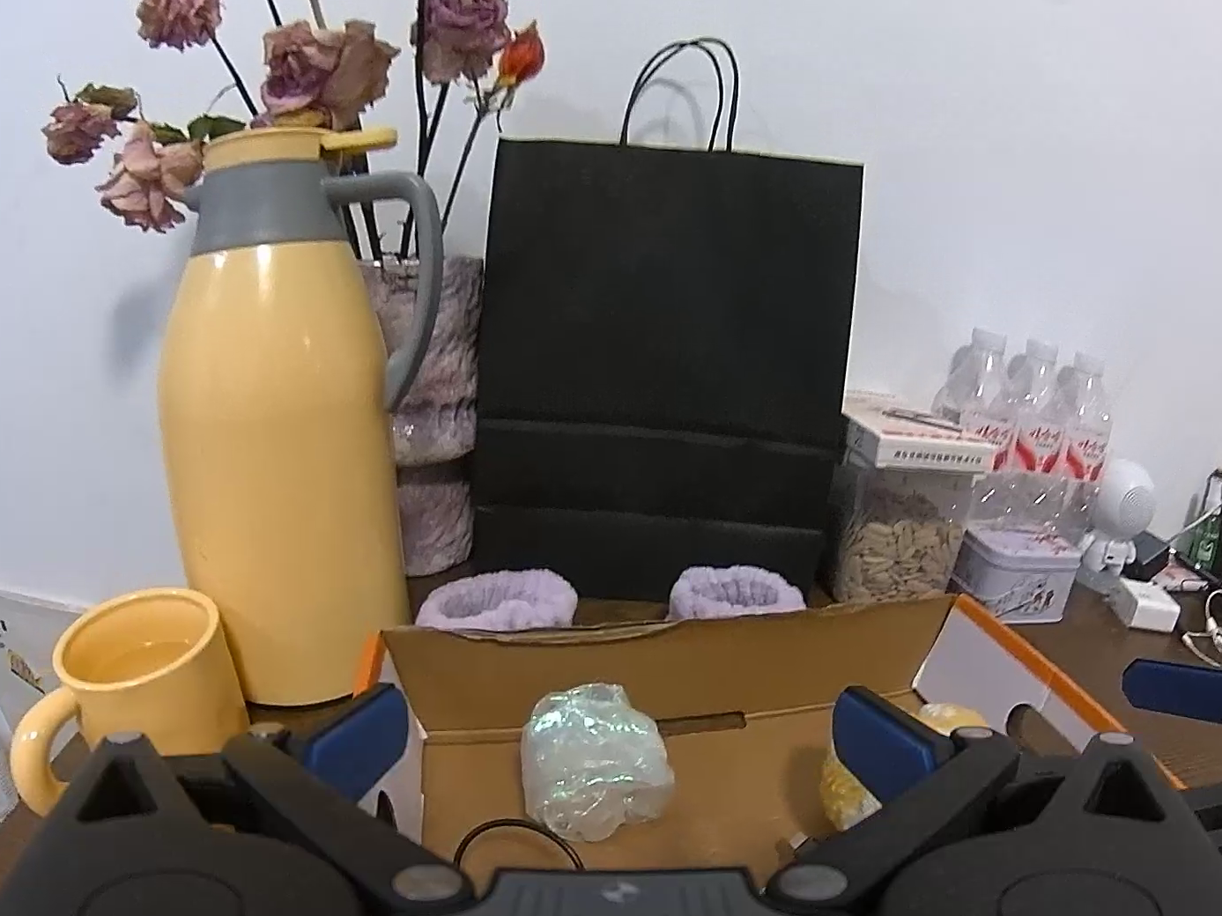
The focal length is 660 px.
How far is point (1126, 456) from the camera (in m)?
0.552
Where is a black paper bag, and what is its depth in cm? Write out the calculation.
Position in the image: (666, 342)
Endpoints: (479, 361), (843, 389)
Apparent size = sqrt((843 - 479)^2 + (389 - 361)^2) = 365 px
Physical size: about 25.2 cm
Distance = focal length * physical size / apparent size = 660 * 25.2 / 365 = 45.6 cm
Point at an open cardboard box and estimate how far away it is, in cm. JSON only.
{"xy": [666, 659], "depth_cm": 32.8}
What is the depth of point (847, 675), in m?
0.362
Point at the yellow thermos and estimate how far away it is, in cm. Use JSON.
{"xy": [287, 465], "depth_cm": 29.2}
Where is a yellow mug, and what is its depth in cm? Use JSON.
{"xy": [142, 685], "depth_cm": 22.4}
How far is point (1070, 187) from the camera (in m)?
0.451
